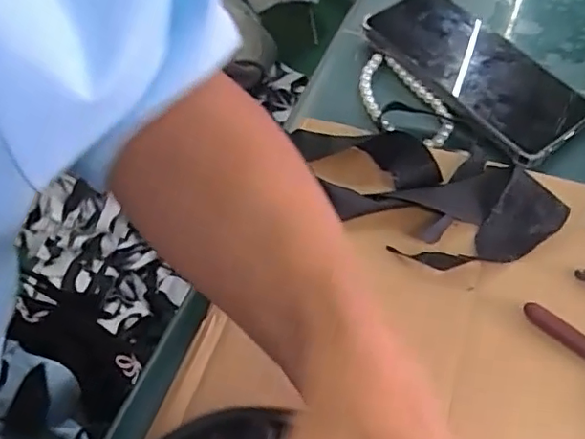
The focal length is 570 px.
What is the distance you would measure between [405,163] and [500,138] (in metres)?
0.077

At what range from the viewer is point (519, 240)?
1.009ft

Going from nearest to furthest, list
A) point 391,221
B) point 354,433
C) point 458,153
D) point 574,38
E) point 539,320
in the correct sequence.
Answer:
point 354,433, point 539,320, point 391,221, point 458,153, point 574,38

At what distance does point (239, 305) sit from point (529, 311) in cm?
16.1

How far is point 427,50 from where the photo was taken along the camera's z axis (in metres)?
0.405

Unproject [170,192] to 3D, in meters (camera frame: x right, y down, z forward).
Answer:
(-0.046, -0.010, 0.224)

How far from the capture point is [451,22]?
424mm

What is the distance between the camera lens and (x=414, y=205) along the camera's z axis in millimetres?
317

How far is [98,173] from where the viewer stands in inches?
9.99

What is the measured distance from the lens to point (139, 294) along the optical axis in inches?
43.95

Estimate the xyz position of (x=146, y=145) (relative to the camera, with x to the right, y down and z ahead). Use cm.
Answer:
(-5.8, -2.9, 23.6)

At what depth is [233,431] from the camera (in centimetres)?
20.7

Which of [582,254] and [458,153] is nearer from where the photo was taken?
[582,254]

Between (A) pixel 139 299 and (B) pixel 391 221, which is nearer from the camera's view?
(B) pixel 391 221

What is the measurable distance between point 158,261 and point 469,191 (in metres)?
0.912

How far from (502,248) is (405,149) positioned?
0.079m

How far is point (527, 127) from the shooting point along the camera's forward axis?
0.363 meters

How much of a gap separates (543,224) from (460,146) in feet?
0.274

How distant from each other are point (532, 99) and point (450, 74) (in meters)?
0.060

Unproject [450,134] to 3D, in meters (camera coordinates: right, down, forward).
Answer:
(0.106, -0.056, 0.372)

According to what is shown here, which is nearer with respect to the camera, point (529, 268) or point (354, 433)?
point (354, 433)

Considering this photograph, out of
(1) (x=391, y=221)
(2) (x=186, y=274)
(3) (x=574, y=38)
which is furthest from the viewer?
(3) (x=574, y=38)

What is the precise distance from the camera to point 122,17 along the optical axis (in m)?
0.200
